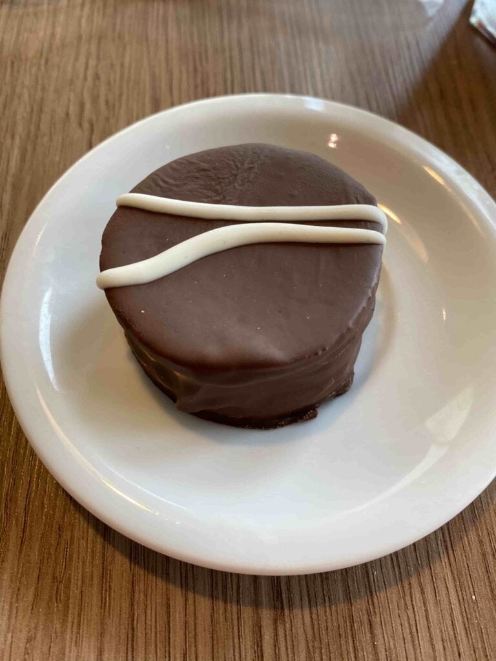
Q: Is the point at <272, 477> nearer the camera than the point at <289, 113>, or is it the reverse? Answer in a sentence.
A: Pretty sure it's the point at <272, 477>.
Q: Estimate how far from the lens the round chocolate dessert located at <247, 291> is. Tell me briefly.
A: 198 millimetres or so.
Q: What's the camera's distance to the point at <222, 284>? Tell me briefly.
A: Approximately 199 millimetres.
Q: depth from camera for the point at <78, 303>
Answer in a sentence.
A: It's roughly 222 millimetres from the lens.
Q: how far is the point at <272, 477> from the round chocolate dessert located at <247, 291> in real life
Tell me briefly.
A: About 49 millimetres, straight-line.
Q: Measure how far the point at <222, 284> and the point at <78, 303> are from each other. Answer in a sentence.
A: My estimate is 48 millimetres.
